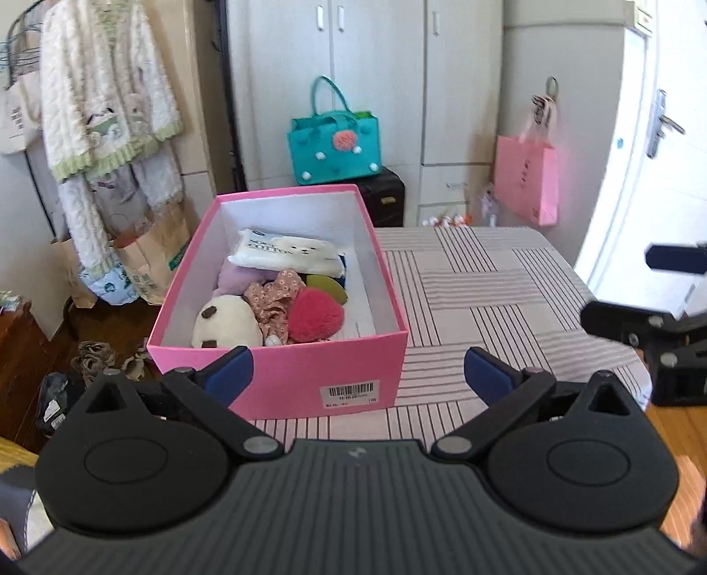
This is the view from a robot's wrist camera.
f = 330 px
The scene depth at the red fluffy heart near [315, 315] is 33.4 centimetres.
The straight-line distance between the panda plush near [226, 326] and the red fluffy heart near [315, 315] is 9.5 centimetres.
Compared with the panda plush near [226, 326], the white cotton-pad pack near [288, 255] is farther from the lens by 11.0 centimetres.
Measured in 3D, the distance from the white cotton-pad pack near [288, 255] to the pink box near [283, 375] is 18.6 centimetres.
Going straight from pixel [301, 371] to pixel [360, 497] covers 19.5 centimetres.
Along the optical axis, pixel [137, 36] is offset behind the pink box near [283, 375] by 43.7 centimetres.
